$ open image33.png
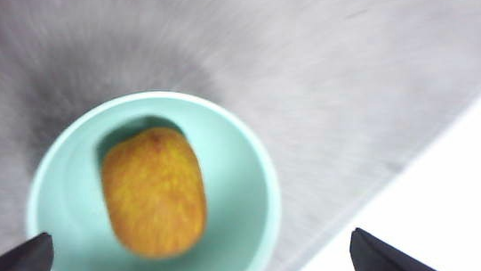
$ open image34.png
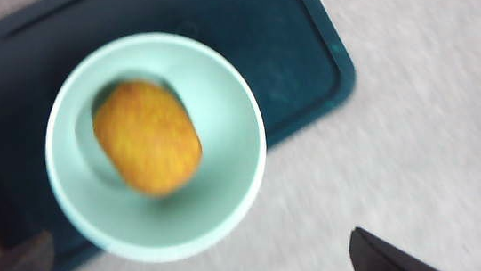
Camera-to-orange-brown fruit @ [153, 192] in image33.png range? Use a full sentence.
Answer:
The distance from the camera to the orange-brown fruit @ [153, 192] in image33.png is 8.0 inches.
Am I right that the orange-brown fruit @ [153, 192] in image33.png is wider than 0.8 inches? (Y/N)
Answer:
Y
